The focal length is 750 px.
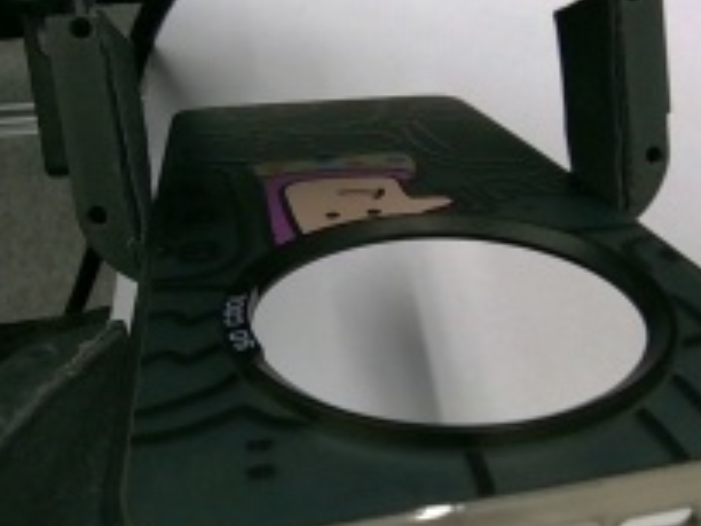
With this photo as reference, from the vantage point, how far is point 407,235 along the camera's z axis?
12.5cm

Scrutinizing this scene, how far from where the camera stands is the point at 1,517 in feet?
0.22

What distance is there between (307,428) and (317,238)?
47 millimetres

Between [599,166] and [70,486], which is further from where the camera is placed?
[599,166]

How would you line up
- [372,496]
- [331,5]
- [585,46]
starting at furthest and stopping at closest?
[331,5], [585,46], [372,496]

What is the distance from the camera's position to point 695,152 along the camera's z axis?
291mm

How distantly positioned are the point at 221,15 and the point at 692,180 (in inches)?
8.94

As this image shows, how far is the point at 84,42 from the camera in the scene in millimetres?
113

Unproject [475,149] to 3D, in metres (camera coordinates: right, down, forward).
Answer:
(0.027, -0.024, 0.157)

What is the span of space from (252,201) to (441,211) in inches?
1.32

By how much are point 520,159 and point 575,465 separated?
0.09 m

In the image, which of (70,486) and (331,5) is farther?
(331,5)

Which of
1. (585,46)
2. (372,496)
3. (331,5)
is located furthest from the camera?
(331,5)

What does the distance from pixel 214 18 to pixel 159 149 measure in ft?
0.32

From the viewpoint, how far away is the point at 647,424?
2.97 inches

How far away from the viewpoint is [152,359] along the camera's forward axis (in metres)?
0.09

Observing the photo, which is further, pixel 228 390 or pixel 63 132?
pixel 63 132

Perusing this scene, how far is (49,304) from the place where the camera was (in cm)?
105.9

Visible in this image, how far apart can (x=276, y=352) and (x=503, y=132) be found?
4.01 inches

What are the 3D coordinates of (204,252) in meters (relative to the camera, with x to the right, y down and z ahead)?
(-0.022, -0.001, 0.117)

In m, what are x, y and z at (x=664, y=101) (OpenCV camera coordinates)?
(0.055, -0.028, 0.128)

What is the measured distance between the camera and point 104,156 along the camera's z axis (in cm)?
11.5

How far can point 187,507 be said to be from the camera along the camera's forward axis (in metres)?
0.07
